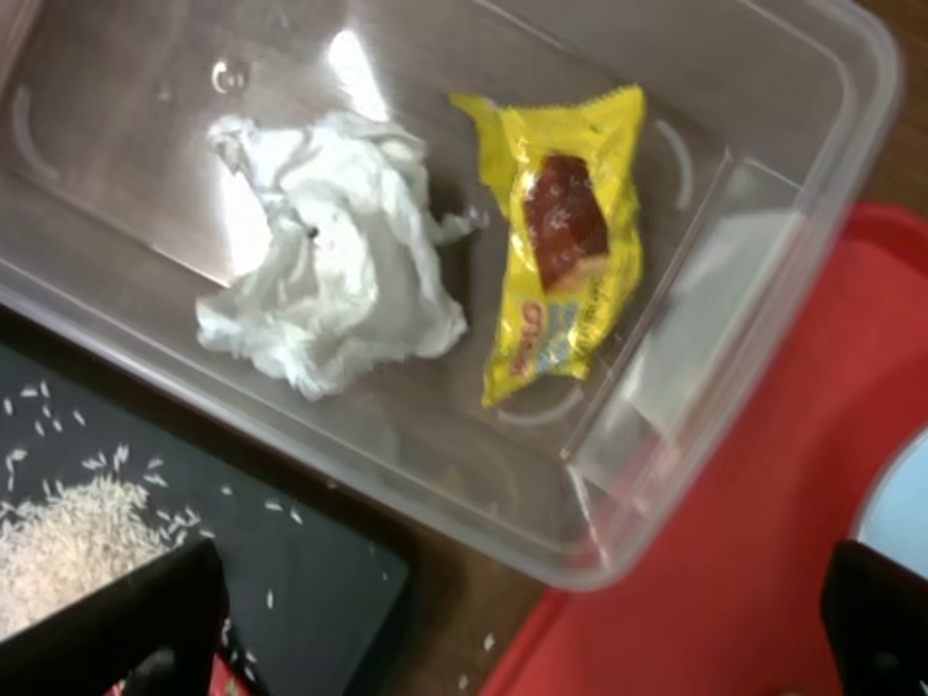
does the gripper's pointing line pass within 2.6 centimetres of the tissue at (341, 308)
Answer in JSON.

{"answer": false}

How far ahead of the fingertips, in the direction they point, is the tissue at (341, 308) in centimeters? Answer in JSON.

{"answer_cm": 12.1}

